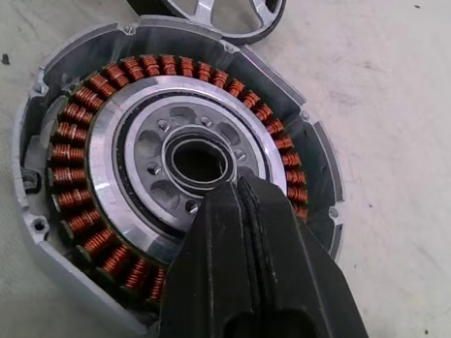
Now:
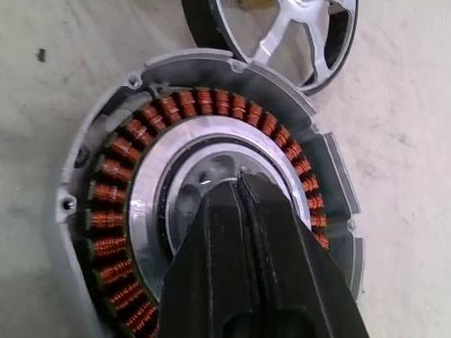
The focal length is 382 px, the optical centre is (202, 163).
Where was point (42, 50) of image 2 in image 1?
[5, 55]
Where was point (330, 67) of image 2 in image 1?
[273, 11]
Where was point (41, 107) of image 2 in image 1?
[16, 101]
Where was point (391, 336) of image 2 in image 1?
[414, 243]
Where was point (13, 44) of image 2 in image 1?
out of view
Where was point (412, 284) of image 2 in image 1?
[420, 193]
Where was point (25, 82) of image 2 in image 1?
out of view
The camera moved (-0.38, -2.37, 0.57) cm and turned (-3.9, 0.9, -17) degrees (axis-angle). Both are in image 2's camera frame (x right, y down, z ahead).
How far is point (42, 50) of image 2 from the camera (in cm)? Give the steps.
In image 1: (5, 55)
Lens distortion: small
With the camera's turn undone = (5, 55) rotated by (3.9, -0.9, 17) degrees = (38, -31)
Parallax in y = -31 - 50 = -81 px
Pixels from centre = -31 - 163 = -194 px
Depth = (focal length * move down - pixels from centre * move ahead) / parallax = (382 * (-2.37) - (-194) * 0.57) / (-81) = (-905.34 - (-110.58)) / (-81) = -794.76 / (-81) = 9.8 cm
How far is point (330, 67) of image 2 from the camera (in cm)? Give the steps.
In image 1: (273, 11)
Lens distortion: small
With the camera's turn undone = (273, 11) rotated by (3.9, -0.9, 17) degrees = (315, 9)
Parallax in y = 9 - 67 = -58 px
Pixels from centre = 9 - 163 = -154 px
Depth = (focal length * move down - pixels from centre * move ahead) / parallax = (382 * (-2.37) - (-154) * 0.57) / (-58) = (-905.34 - (-87.78)) / (-58) = -817.56 / (-58) = 14.1 cm
